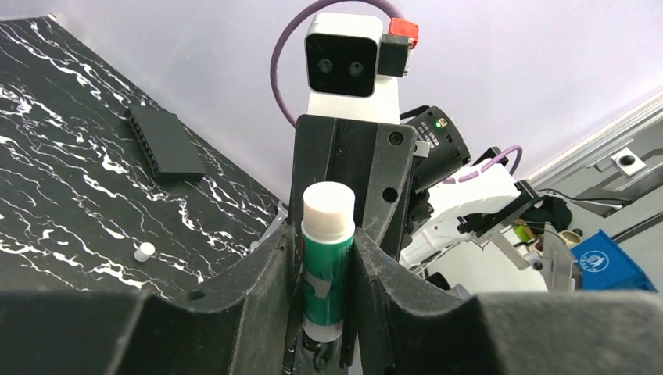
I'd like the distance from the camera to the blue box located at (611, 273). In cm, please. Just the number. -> 209
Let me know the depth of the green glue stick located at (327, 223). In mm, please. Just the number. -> 112
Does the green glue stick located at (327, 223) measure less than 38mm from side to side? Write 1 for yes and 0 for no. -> 1
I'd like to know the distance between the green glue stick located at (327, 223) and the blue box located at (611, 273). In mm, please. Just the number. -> 2714
